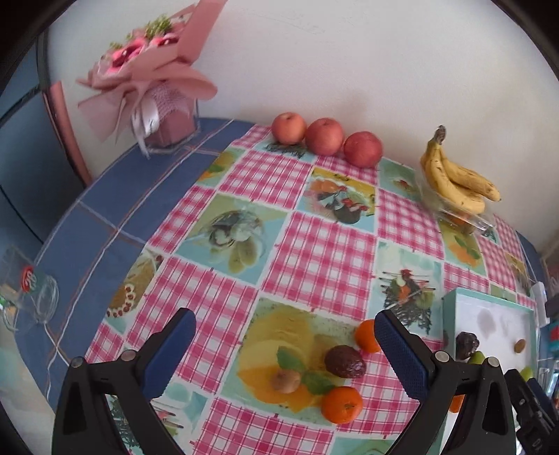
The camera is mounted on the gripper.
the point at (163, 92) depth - 23.9 cm.
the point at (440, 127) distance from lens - 24.8 cm.
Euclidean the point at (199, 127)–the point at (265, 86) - 17.6 cm.
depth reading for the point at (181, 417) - 14.1 cm.
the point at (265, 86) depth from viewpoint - 37.6 cm.
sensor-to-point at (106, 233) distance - 25.1 cm.
